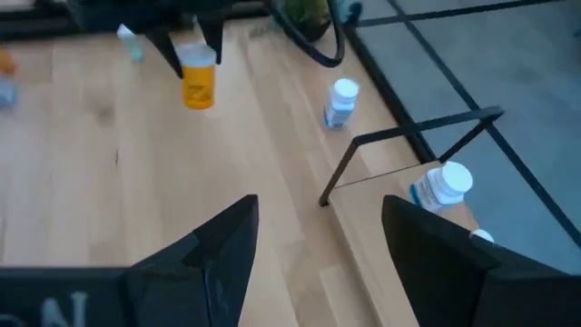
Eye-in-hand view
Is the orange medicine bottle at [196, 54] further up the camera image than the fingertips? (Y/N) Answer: Y
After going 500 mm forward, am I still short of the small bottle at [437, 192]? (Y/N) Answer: N
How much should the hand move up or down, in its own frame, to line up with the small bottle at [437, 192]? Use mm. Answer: 108 down
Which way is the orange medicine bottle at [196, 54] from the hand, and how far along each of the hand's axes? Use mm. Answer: 114 left, then 53 up, then 247 forward
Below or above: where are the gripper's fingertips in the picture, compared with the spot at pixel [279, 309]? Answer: above
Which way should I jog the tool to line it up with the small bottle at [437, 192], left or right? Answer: right
